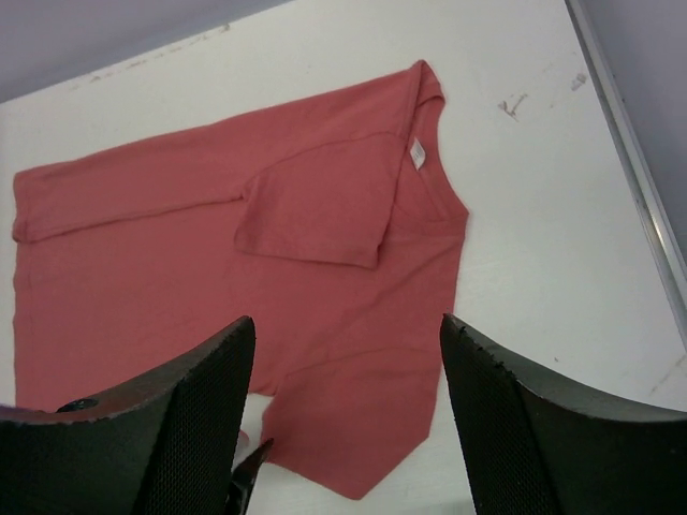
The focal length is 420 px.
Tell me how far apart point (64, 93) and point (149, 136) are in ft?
0.635

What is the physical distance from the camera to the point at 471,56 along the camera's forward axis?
1.723ft

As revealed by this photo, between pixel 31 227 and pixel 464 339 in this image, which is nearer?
pixel 464 339

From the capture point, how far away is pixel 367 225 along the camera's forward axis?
511 mm

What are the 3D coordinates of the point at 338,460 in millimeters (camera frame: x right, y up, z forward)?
(-15, -221, 473)

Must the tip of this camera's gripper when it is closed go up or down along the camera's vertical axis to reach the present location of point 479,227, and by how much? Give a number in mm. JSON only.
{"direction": "up", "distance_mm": 60}

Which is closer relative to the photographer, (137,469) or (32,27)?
(137,469)

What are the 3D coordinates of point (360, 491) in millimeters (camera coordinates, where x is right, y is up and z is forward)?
(9, -250, 461)

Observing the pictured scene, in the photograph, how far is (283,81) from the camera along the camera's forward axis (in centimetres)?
58.1

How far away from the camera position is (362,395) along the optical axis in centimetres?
48.0

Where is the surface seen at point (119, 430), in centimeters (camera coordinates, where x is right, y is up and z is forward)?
(-3.4, -2.5, 6.2)

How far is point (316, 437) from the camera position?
48.3cm

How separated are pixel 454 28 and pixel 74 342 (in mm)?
664

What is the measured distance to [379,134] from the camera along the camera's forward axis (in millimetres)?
531

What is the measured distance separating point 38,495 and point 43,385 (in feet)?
2.209

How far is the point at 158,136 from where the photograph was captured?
612 millimetres

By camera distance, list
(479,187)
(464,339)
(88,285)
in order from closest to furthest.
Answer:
(464,339) < (479,187) < (88,285)

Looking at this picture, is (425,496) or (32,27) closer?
(425,496)

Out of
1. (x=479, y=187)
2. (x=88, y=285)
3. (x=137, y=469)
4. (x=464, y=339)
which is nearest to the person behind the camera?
(x=137, y=469)

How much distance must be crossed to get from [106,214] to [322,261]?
0.340 metres

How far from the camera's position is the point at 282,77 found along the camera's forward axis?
583mm

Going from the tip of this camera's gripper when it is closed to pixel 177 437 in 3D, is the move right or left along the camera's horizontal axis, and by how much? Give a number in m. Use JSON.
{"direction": "left", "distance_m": 0.033}

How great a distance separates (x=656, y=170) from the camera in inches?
18.14

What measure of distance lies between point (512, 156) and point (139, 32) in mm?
575

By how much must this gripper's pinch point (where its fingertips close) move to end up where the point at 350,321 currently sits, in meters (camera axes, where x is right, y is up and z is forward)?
(-0.001, -0.049, 0.349)

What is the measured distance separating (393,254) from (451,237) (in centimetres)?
6.9

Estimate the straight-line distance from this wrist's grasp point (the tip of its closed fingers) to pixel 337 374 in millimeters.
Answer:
359
